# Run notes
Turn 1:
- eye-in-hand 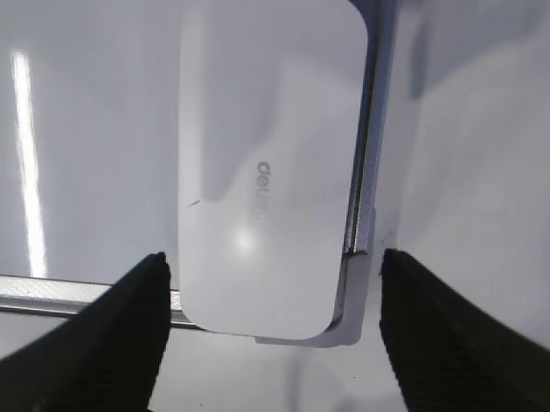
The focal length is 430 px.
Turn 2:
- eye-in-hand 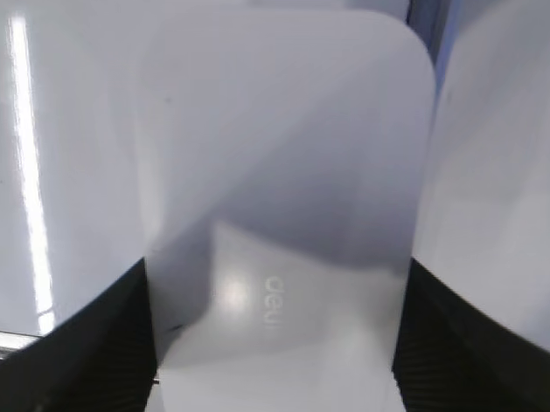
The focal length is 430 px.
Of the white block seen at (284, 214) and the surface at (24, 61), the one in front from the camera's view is the white block seen at (284, 214).
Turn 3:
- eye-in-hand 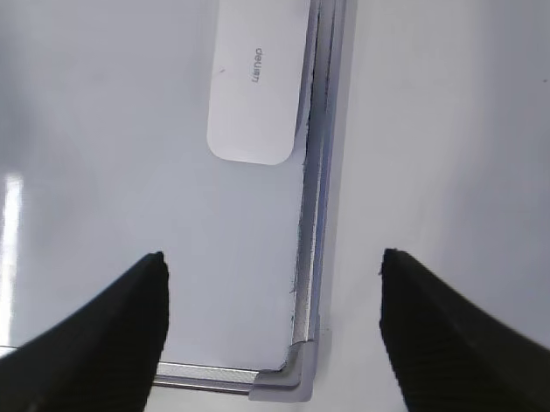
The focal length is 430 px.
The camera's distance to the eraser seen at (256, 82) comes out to 29.9 cm.
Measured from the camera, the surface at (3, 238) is 34.8 cm away.
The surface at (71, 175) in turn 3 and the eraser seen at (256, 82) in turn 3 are 16.7 cm apart.
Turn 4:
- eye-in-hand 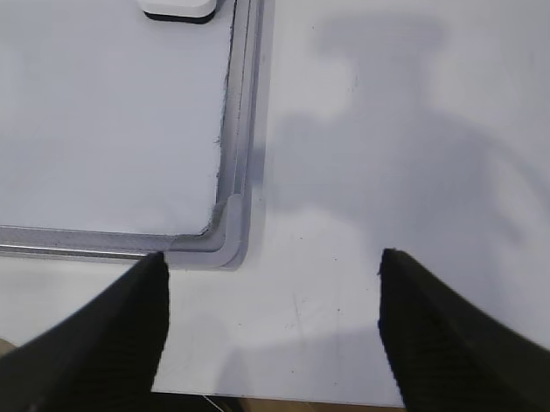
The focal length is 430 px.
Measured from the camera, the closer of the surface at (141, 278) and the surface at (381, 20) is the surface at (141, 278).
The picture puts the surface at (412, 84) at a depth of 32.0 cm.
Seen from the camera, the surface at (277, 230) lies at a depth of 28.7 cm.
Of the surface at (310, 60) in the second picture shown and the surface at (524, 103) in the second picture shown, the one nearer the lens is the surface at (310, 60) in the second picture shown.
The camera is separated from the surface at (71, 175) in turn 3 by 34.3 cm.
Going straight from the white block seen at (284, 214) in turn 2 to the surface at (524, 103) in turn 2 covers 14.4 cm.
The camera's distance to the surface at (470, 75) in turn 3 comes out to 33.2 cm.
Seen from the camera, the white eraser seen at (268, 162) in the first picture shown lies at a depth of 14.9 cm.
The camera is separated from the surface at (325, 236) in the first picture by 15.7 cm.
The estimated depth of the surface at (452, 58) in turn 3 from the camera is 33.2 cm.
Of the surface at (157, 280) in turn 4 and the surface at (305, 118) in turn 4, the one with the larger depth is the surface at (305, 118) in turn 4.
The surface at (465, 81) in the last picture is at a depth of 32.1 cm.
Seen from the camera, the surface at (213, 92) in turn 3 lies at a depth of 30.3 cm.
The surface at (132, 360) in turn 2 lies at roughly 9.4 cm from the camera.
